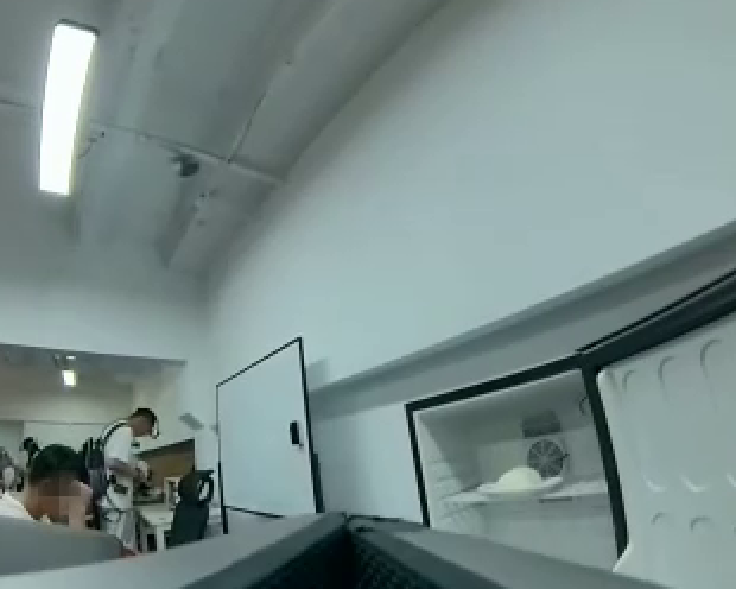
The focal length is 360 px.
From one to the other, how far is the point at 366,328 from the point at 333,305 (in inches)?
11.72

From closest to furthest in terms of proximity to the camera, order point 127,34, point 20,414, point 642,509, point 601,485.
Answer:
point 642,509 → point 601,485 → point 127,34 → point 20,414

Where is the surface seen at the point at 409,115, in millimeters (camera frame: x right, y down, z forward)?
(208, -881, 1696)

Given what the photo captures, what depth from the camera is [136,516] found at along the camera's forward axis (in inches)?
86.37

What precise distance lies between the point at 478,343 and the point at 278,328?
1.329 m

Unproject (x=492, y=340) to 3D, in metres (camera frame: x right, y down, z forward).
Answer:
(0.464, 0.165, 1.291)

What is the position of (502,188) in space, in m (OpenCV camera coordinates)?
(0.482, -0.386, 1.256)

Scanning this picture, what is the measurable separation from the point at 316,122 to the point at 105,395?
13.294 feet

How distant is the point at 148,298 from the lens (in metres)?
3.106

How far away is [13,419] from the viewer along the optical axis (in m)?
2.899

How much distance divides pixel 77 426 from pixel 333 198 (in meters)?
4.128

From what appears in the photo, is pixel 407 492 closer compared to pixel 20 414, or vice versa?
pixel 407 492

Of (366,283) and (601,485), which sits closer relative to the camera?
(601,485)

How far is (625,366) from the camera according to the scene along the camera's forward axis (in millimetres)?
405

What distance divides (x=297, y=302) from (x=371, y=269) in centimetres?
63.4

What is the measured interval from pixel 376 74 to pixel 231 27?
0.853 m

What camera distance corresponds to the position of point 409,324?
1.455 m

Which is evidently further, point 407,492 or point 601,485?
point 407,492

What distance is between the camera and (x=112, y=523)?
1921mm

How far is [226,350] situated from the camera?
2817mm

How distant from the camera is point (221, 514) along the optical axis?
2.111 metres

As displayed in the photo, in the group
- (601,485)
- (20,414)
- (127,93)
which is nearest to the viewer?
(601,485)

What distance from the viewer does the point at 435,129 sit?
61.04 inches
